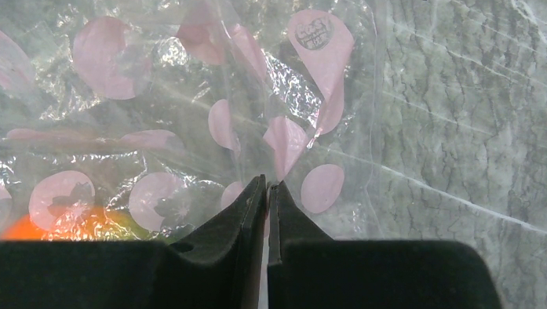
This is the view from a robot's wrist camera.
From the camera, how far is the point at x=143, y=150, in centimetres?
17.8 centimetres

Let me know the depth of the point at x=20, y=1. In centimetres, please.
16.4 centimetres

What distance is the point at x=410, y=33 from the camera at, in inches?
7.0 inches

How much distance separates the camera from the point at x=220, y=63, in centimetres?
17.3 centimetres

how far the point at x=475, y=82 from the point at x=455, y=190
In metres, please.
0.064 metres

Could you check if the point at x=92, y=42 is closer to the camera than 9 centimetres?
No

